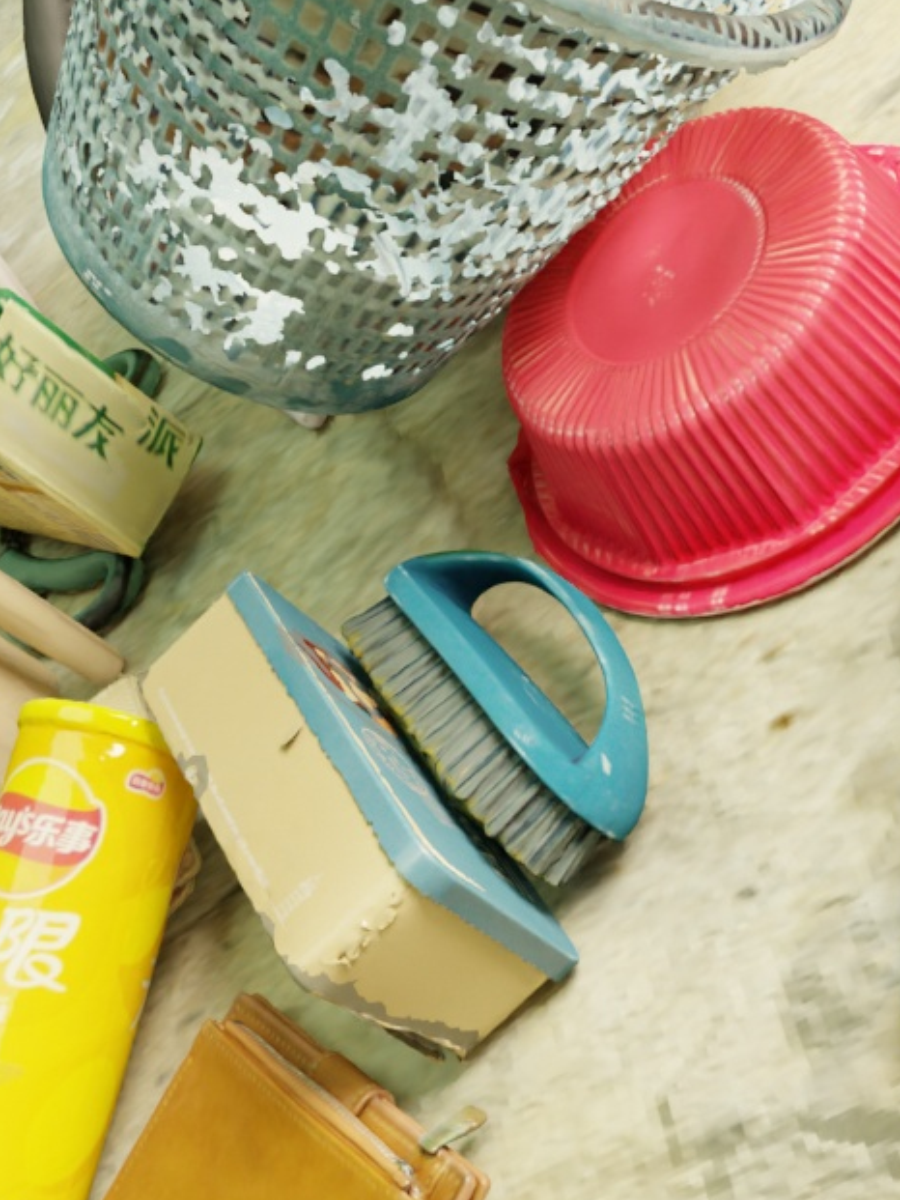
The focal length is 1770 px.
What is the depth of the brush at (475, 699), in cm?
57.0
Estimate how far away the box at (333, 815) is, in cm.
56.2
